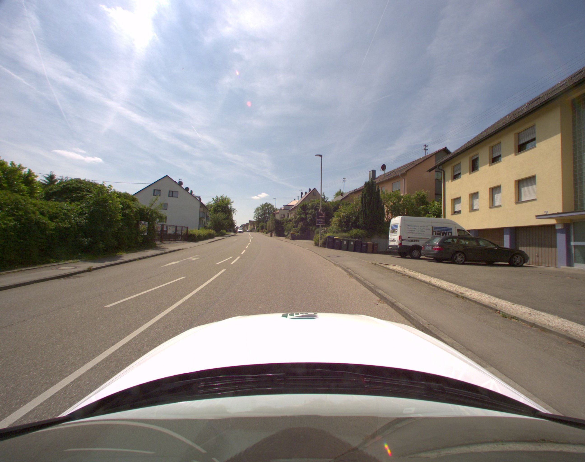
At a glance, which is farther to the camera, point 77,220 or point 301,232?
point 301,232

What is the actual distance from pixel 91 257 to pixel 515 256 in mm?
21293

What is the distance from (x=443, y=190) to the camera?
19.3 m

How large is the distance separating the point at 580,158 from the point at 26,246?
24452 millimetres

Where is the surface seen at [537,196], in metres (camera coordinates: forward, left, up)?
(11.39, -12.52, 1.71)

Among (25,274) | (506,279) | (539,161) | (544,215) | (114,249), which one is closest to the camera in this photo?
(506,279)

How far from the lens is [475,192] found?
1580cm

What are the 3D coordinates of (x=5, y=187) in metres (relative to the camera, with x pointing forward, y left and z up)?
(14.53, 19.31, 2.77)

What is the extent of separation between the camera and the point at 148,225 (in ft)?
56.3

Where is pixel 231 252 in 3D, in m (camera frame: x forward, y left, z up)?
(16.19, 4.84, -1.69)

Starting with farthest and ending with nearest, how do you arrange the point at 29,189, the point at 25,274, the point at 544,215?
the point at 29,189
the point at 544,215
the point at 25,274

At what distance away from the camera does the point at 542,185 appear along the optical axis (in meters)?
11.1

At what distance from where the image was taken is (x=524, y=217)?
12.0 metres

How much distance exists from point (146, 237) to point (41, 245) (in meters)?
7.42

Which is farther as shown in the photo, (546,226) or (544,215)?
(546,226)

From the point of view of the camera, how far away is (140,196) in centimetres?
4329

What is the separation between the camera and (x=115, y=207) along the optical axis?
13168 mm

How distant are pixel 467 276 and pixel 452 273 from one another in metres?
0.48

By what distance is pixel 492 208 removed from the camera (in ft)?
46.4

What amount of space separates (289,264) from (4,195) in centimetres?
1231

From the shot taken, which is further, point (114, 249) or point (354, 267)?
point (114, 249)

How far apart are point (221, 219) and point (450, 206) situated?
3773 centimetres

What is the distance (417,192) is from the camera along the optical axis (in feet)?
83.6
